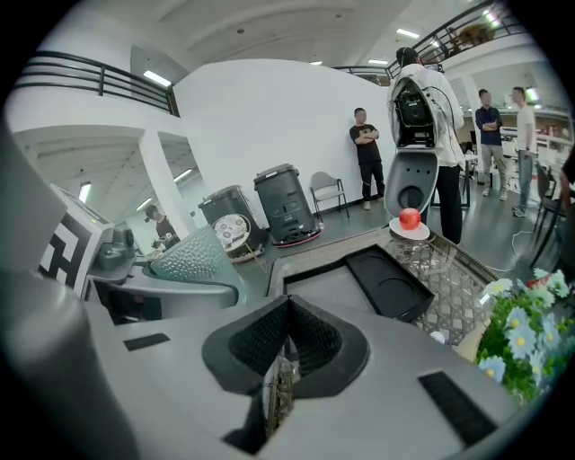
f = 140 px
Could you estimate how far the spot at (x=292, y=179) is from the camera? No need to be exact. 159 centimeters
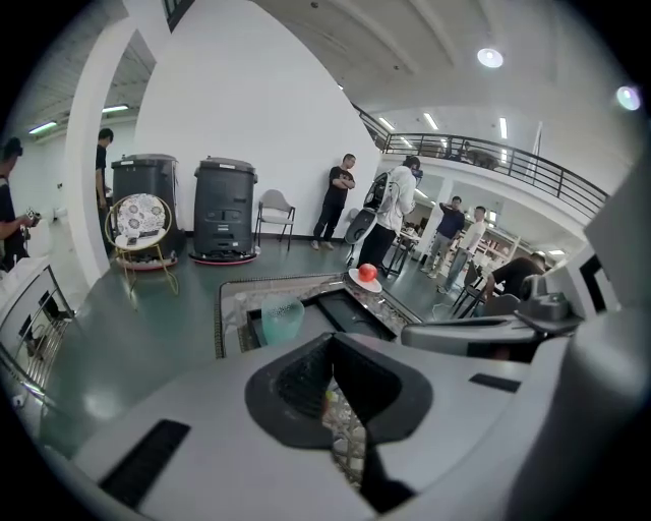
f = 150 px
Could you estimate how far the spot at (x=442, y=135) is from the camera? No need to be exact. 304 centimeters
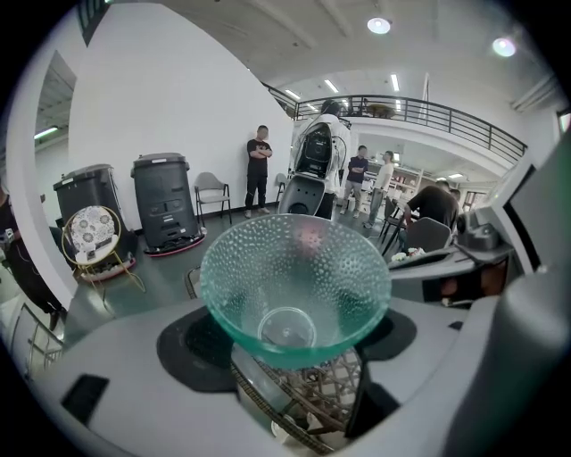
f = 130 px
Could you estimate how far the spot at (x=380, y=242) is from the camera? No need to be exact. 225 centimeters
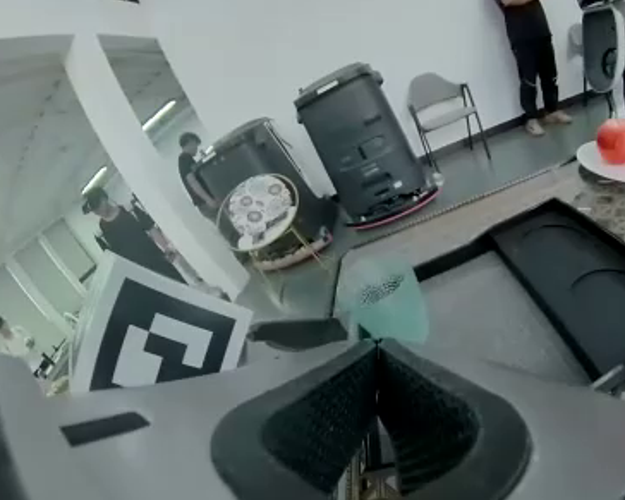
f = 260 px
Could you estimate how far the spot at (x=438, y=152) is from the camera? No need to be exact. 204 centimeters
